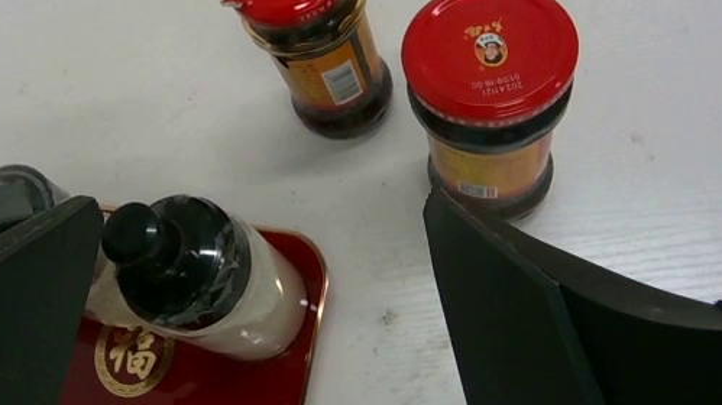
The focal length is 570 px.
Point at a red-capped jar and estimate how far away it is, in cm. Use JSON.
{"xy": [491, 48], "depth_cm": 22.0}
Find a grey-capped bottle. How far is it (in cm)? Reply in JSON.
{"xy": [201, 279], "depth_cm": 23.4}
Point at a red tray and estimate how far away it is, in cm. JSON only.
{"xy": [151, 402], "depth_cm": 33.2}
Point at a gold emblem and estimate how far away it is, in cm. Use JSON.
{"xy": [130, 355], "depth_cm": 35.0}
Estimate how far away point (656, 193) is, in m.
0.30
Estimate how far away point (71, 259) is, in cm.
12.9
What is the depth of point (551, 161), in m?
0.31
